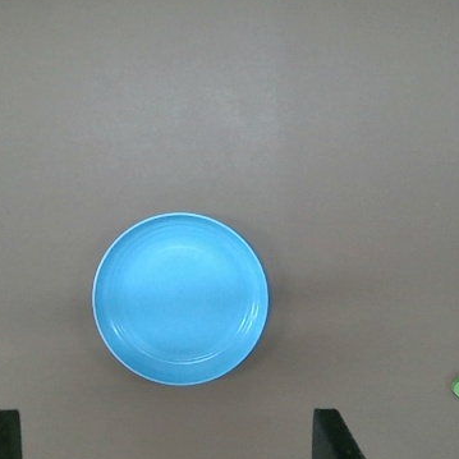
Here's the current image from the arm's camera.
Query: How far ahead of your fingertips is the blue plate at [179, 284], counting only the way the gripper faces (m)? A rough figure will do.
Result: About 0.41 m.
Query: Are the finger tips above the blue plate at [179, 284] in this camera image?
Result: No.
